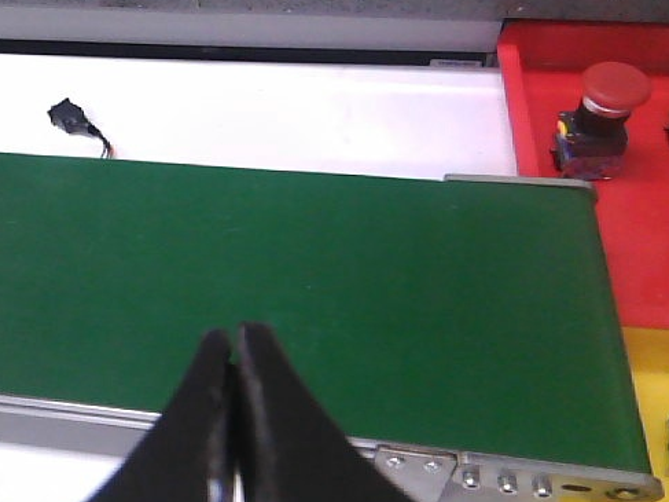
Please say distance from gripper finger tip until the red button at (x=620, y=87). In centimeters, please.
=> 35.9 centimeters
